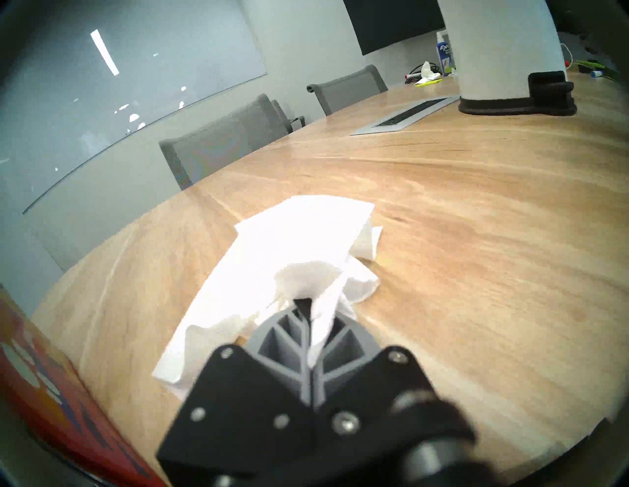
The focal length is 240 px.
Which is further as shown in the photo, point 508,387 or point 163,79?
point 163,79

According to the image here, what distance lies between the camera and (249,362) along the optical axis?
0.07 meters

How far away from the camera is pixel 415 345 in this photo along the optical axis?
3.53 inches

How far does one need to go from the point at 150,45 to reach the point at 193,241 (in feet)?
8.51

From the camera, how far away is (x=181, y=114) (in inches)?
79.63

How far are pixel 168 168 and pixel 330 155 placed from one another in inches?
89.91

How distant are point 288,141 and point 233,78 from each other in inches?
81.01

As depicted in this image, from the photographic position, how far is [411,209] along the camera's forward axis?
0.549 feet

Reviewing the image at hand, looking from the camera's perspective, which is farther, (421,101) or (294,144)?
(294,144)

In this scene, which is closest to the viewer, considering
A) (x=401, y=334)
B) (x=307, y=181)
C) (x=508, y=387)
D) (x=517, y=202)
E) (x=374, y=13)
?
(x=508, y=387)

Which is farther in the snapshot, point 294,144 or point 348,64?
point 348,64

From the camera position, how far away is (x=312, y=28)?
1528mm

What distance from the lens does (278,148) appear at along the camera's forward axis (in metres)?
0.66

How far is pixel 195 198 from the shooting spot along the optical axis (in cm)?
51.7

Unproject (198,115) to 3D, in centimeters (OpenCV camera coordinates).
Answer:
(-107.2, -118.9, 209.8)

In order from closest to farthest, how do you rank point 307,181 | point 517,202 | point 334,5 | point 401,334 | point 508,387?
point 508,387 < point 401,334 < point 517,202 < point 307,181 < point 334,5

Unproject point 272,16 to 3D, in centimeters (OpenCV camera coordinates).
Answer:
(-34.1, -191.3, 172.0)

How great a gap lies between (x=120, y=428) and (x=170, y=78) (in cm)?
265.3

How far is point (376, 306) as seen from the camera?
11.3 cm

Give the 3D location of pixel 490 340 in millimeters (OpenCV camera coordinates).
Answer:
(65, 36, 79)

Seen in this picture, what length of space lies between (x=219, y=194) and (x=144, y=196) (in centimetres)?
216.5

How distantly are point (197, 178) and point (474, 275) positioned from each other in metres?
0.91

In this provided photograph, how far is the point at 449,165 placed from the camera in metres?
0.20
